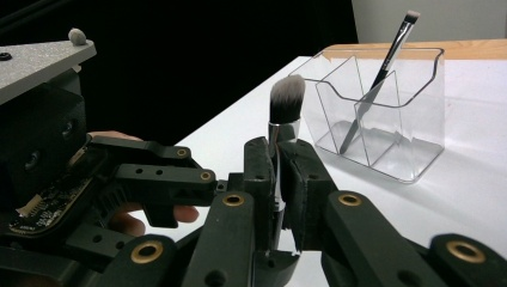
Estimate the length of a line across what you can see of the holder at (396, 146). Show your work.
Physical size ~ 11.6 cm
Opposite edges: (367, 49), (367, 166)
Size in the image = 166 - 49 = 117 px
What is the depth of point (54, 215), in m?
0.10
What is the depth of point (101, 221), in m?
0.12
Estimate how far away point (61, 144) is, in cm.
12.0
